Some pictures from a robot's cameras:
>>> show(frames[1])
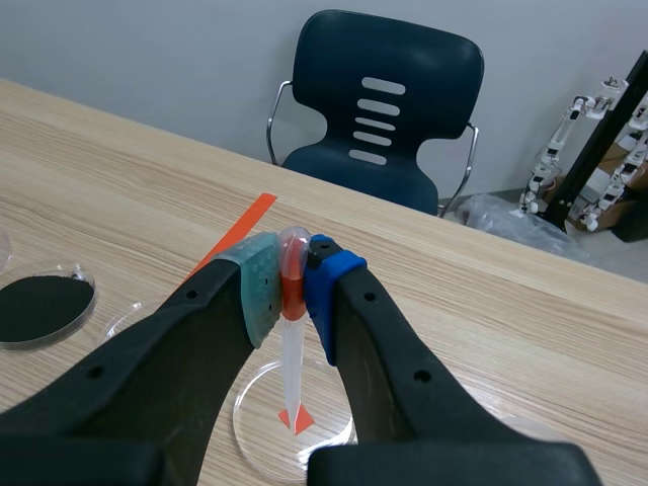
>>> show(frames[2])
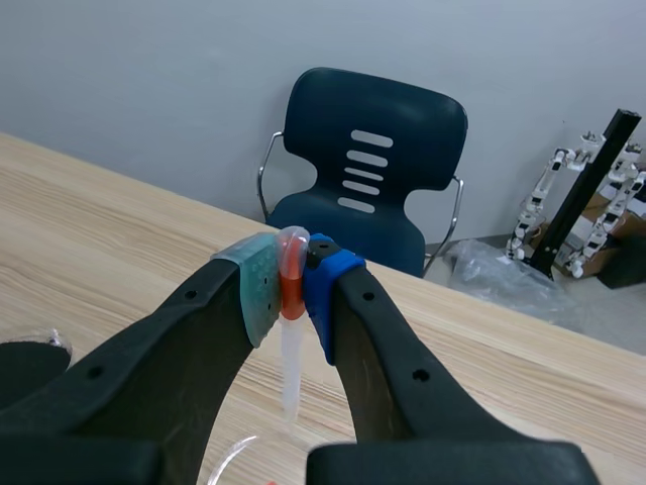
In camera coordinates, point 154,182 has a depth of 1.164 meters.
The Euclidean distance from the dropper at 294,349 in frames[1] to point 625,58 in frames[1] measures 1.672 meters.
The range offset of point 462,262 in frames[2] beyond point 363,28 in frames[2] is 0.539 meters.
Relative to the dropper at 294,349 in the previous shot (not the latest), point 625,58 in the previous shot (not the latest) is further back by 1.169 meters.
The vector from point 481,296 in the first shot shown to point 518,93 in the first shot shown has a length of 1.209 meters.
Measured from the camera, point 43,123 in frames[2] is 1.003 meters away.
